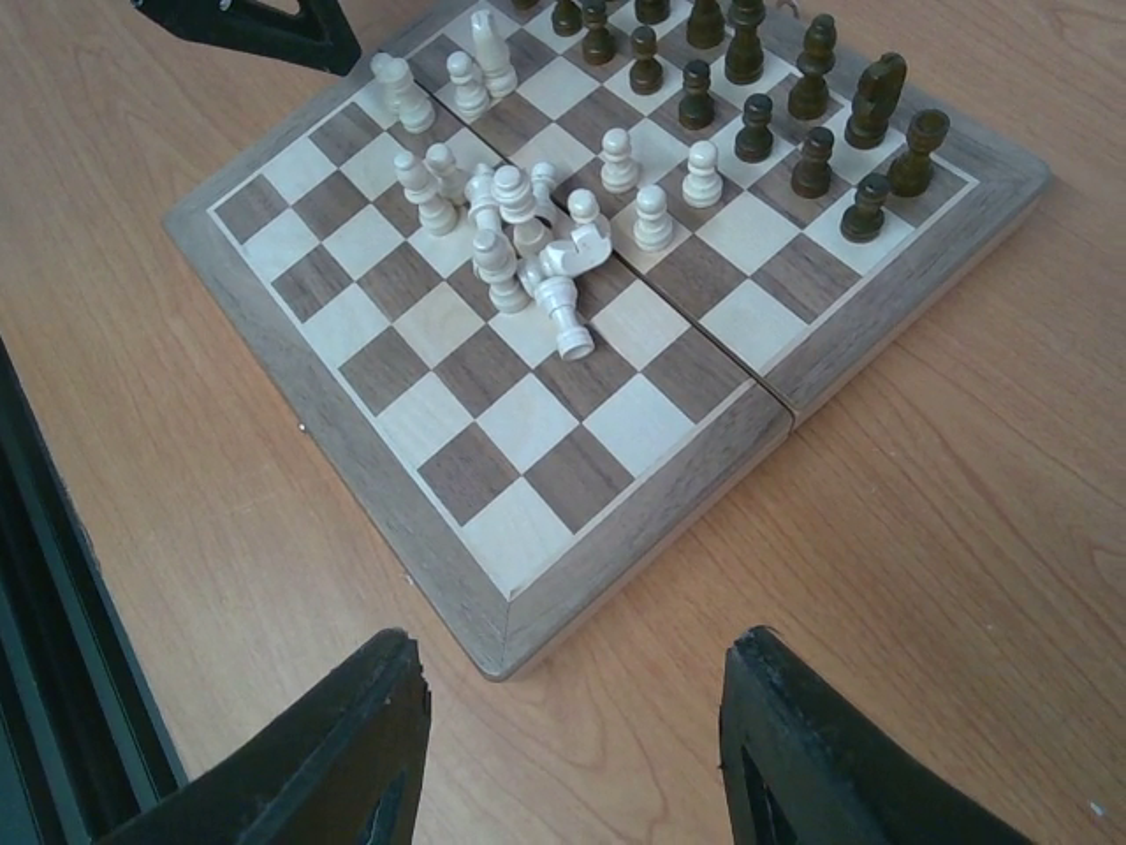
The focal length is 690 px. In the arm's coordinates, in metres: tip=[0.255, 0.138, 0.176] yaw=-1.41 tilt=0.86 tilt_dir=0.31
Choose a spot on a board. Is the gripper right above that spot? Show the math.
Board: pixel (521, 476)
Where the gripper would land: (647, 694)
Offset right in the image ≈ -0.044 m
Offset up in the image ≈ 0.075 m
Image right, in the arm's axes = (cos(yaw), sin(yaw)) = (cos(-1.41), sin(-1.41)) = (0.160, -0.987)
Image up, in the arm's axes = (-sin(yaw), cos(yaw)) = (0.987, 0.160)
Move = offset right · image right + offset up · image up = -0.044 · (0.160, -0.987) + 0.075 · (0.987, 0.160) = (0.067, 0.055) m
Goal = tip + move = (0.255, 0.138) + (0.067, 0.055) = (0.322, 0.193) m
Distance to move = √(0.067² + 0.055²) = 0.087 m
Lined up (within 0.02 m)? 0.087 ≥ 0.02, so no
